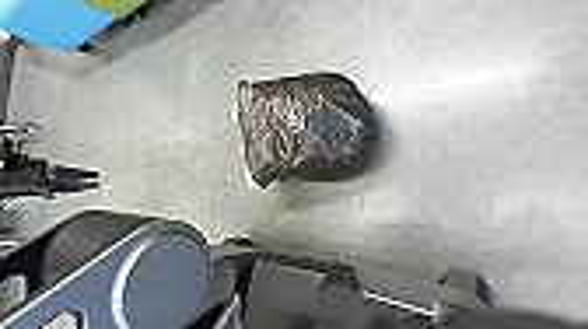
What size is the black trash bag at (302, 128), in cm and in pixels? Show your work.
Real size ≈ 29.7 cm
Endpoints: (243, 137), (371, 119)
Size in the image = √((371 - 243)² + (137 - 119)²) = 129 px
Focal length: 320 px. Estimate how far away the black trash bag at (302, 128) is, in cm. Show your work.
Depth = focal length · real size / size in the image = 320 · 29.7 / 129 = 73.7 cm
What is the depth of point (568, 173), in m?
0.573
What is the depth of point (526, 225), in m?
0.595
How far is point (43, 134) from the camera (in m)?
2.189
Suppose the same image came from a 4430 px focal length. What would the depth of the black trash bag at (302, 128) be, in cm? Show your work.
Depth = focal length · real size / size in the image = 4430 · 29.7 / 129 = 1019.9 cm
